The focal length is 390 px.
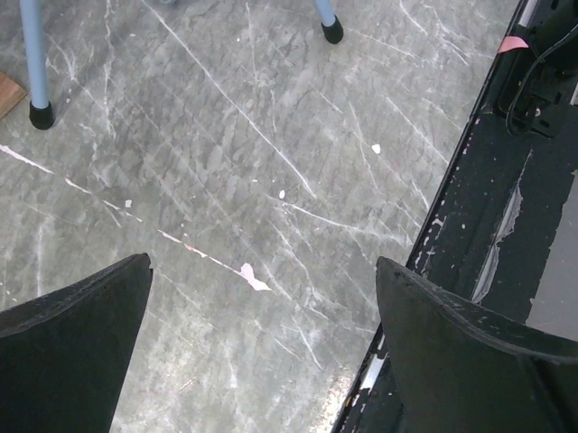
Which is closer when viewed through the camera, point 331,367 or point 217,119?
point 331,367

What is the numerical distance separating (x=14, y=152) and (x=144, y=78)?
0.459 feet

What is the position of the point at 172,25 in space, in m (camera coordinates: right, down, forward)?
(-0.121, -0.198, 0.400)

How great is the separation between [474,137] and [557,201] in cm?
10.3

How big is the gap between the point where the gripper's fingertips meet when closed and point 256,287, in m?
0.21

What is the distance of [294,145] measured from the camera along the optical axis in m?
0.38

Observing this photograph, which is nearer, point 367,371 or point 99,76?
point 367,371

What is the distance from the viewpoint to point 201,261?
35.0 centimetres

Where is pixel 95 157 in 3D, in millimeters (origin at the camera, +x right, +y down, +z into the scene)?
(-183, -56, 361)

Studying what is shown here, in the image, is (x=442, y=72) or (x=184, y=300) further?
(x=442, y=72)

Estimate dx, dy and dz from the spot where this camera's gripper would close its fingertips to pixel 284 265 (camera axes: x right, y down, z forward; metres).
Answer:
(0.007, 0.027, 0.208)

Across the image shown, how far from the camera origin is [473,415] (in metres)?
0.08

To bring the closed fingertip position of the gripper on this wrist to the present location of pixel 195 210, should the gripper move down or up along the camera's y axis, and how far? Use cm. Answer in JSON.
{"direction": "up", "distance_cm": 2.4}

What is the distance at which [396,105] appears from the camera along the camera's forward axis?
405 mm

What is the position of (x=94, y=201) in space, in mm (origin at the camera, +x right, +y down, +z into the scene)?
(-179, -14, 352)

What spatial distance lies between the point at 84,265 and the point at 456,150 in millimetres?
377

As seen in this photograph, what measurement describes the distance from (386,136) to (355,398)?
0.25 m

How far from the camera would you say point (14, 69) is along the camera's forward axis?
0.37m

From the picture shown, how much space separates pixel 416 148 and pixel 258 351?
0.819ft

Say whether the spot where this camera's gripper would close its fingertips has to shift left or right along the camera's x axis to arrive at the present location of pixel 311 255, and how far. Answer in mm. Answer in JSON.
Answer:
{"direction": "right", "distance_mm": 31}

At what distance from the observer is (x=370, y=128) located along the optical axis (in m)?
0.40

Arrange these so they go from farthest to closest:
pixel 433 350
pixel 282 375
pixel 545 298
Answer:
pixel 545 298, pixel 282 375, pixel 433 350

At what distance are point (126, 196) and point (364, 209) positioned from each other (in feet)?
0.73

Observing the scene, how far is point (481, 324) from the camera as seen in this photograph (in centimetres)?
8.5

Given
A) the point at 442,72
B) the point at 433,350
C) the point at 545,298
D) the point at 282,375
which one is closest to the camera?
the point at 433,350

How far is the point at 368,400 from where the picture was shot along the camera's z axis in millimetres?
338

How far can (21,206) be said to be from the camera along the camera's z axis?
0.34 meters
